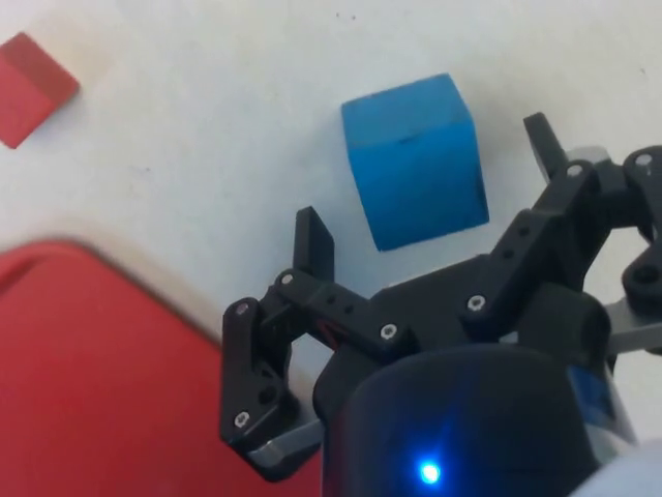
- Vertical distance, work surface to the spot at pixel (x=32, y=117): 2.4 centimeters.
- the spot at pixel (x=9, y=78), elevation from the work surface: 2.4 centimeters.
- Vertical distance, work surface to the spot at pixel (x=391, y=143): 5.3 centimeters.
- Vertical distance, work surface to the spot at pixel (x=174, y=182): 0.0 centimeters.
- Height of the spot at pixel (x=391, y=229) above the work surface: 5.3 centimeters.
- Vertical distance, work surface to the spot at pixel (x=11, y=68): 2.3 centimeters.
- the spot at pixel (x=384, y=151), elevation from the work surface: 5.3 centimeters.
